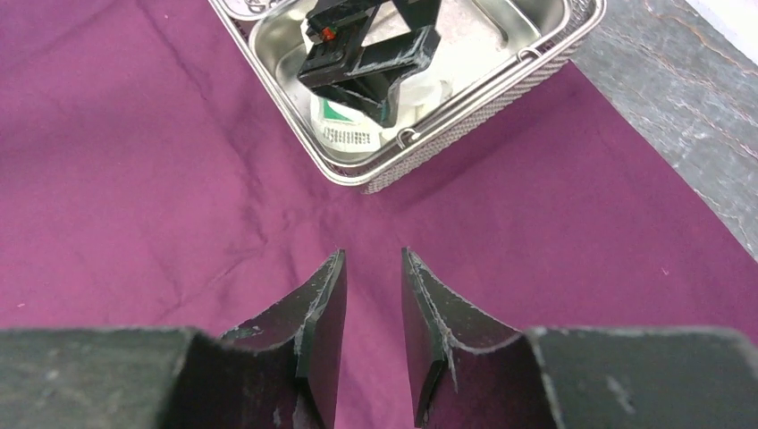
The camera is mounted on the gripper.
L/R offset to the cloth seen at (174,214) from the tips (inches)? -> Left: 7.1 inches.
